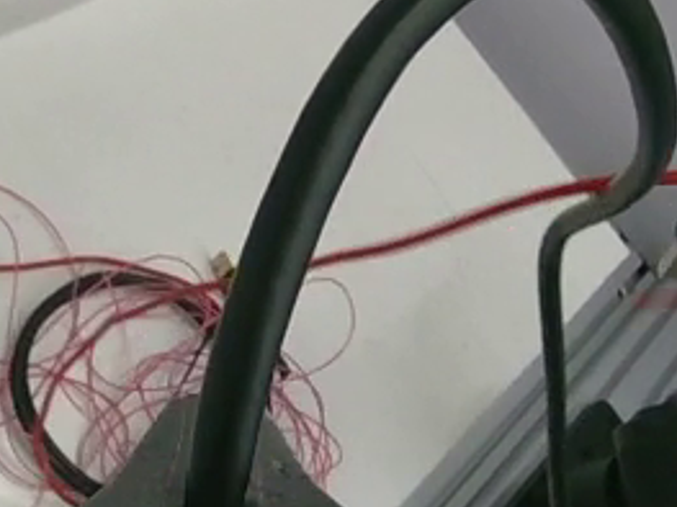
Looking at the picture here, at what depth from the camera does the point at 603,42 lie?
2.691ft

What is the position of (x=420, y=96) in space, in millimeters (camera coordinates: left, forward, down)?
(-58, 754, -113)

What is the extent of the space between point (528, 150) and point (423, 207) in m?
0.134

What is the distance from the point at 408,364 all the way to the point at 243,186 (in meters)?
0.151

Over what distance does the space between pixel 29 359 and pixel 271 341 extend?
0.424 metres

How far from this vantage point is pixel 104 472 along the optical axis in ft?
1.625

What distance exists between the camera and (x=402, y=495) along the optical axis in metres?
0.595

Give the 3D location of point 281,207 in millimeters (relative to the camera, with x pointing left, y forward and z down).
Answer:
(6, 106, -5)

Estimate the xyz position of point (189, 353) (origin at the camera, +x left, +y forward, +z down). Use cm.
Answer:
(8.3, 55.1, 5.6)

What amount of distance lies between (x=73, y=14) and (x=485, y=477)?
0.380 m

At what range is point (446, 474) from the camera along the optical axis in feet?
2.037

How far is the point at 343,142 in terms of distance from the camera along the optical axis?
0.109 meters

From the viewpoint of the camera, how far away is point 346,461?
582 mm

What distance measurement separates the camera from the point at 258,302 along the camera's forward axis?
0.103 meters

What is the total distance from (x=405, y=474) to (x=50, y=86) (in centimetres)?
30.9

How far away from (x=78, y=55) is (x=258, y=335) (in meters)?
0.531

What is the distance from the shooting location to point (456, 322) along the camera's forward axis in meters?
0.678

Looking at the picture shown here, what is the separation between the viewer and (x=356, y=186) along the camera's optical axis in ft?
2.229
